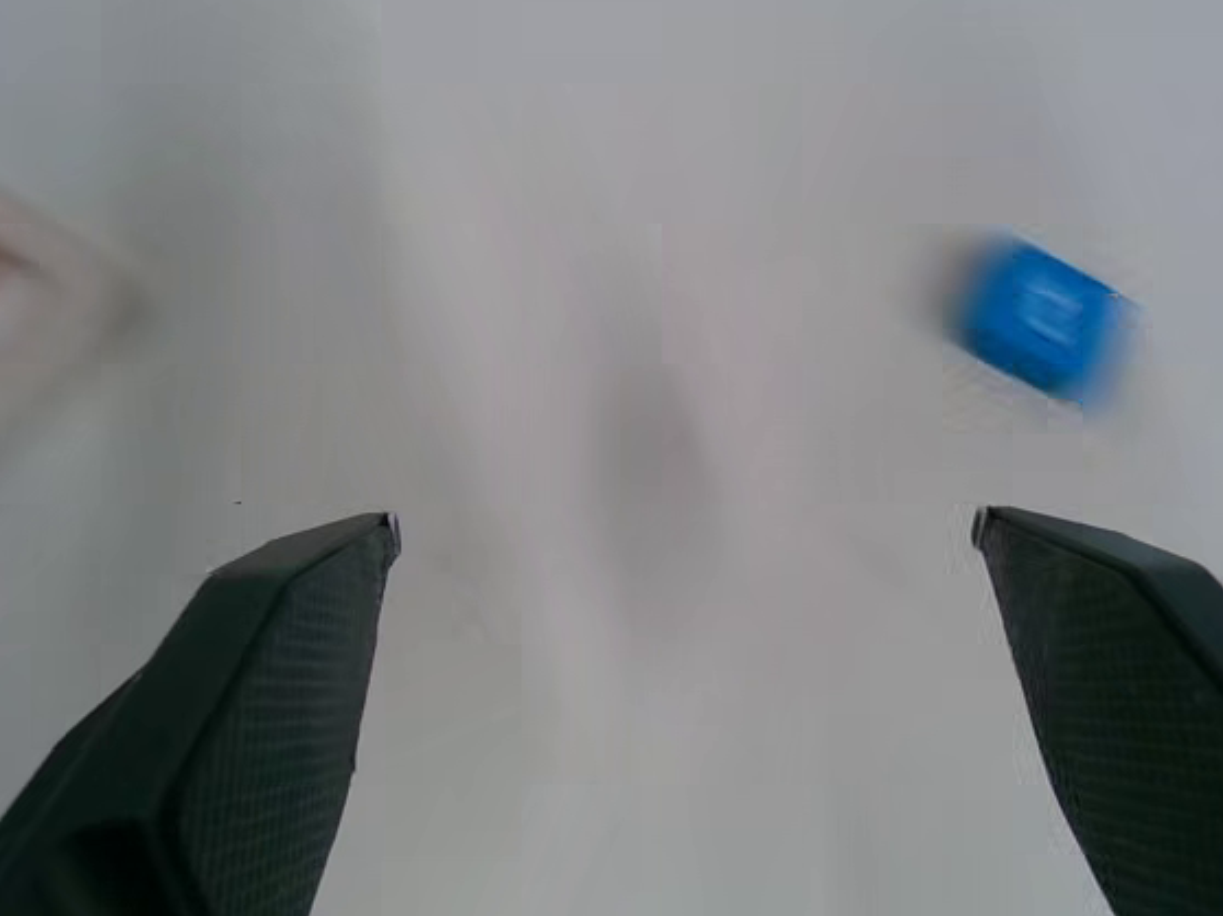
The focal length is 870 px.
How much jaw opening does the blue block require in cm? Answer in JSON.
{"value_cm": 3.8}
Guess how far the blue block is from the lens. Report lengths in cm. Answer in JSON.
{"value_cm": 18.8}
